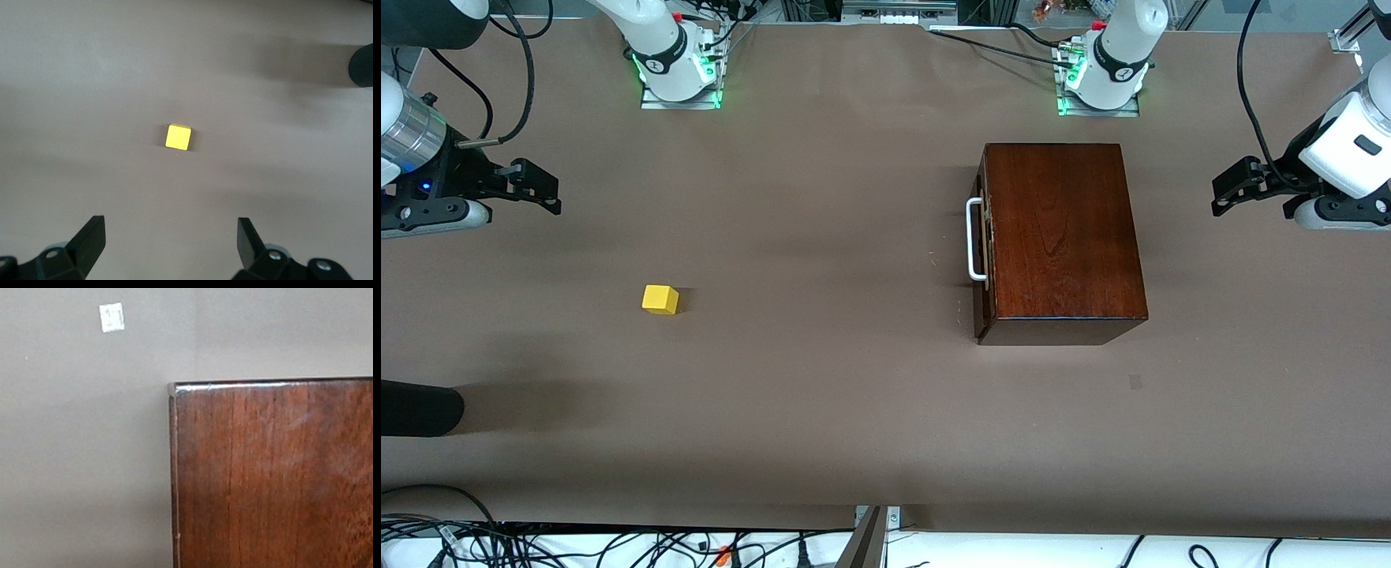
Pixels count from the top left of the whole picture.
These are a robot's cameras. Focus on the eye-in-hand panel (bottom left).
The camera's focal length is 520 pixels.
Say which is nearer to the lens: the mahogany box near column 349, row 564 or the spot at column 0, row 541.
mahogany box near column 349, row 564
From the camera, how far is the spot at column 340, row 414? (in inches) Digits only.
15.2
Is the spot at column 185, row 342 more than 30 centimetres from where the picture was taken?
yes
